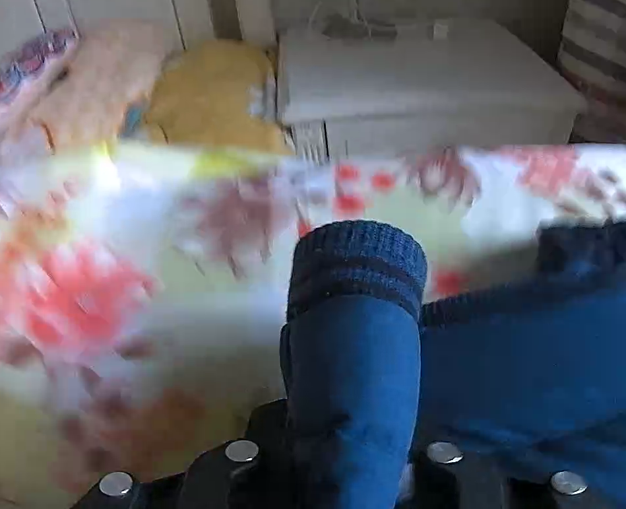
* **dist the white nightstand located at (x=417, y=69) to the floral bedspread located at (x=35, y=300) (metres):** 0.640
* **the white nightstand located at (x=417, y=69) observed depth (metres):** 0.622
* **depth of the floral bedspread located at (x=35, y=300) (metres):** 0.183
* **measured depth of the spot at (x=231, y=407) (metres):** 0.161
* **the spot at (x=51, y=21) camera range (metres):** 0.666
